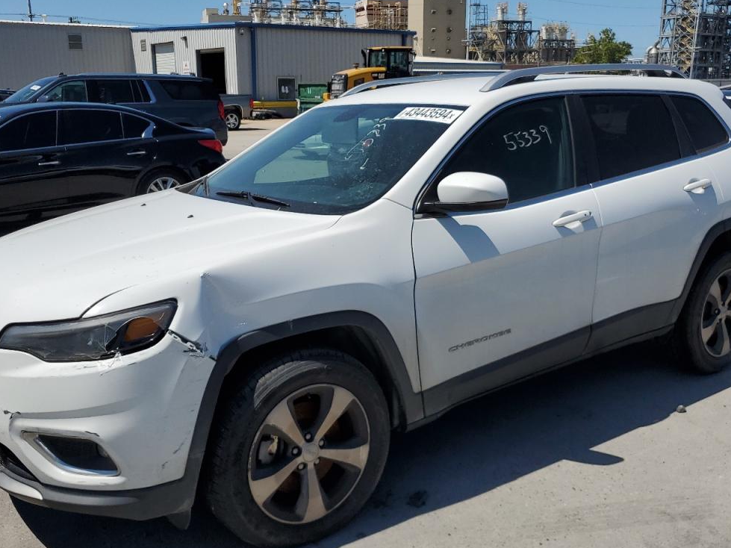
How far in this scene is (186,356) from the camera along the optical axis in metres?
2.50

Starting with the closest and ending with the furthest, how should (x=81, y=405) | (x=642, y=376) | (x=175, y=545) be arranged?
(x=81, y=405)
(x=175, y=545)
(x=642, y=376)

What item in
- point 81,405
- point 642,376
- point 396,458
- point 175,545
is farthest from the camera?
point 642,376

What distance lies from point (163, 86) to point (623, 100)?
13293 mm

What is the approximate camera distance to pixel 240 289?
104 inches

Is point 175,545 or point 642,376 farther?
point 642,376

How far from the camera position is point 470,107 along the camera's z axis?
3445mm

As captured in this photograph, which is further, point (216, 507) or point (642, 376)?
point (642, 376)

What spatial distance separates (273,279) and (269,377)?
0.35 m

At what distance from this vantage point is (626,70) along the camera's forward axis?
4236 millimetres

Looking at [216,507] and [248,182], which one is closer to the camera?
[216,507]

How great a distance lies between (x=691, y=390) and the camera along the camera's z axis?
14.5 feet

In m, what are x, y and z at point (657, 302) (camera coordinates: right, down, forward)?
(1.58, 0.16, 4.09)

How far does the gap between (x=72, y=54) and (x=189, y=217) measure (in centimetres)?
4296

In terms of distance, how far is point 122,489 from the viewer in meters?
2.52

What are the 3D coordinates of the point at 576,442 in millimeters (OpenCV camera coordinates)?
(1061, 845, 3793)

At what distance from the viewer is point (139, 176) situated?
9.37 meters

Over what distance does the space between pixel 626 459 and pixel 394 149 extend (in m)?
1.84

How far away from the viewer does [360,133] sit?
372cm

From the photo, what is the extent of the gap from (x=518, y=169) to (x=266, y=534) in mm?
1963

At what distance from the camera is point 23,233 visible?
355 centimetres

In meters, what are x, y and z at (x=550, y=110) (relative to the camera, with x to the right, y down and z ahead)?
(0.91, -0.80, 3.73)

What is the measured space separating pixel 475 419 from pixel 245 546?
157cm
